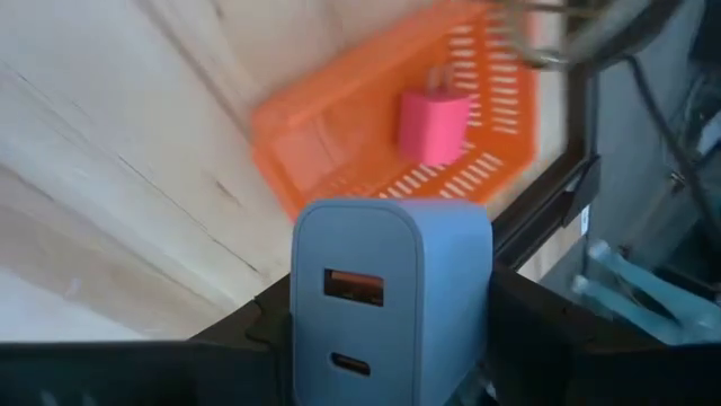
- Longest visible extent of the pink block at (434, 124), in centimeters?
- 6 cm
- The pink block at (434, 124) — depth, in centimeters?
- 21 cm
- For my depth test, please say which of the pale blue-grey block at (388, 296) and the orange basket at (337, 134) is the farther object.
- The orange basket
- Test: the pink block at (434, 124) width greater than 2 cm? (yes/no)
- Yes
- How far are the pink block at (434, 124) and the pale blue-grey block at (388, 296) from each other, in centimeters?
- 16 cm
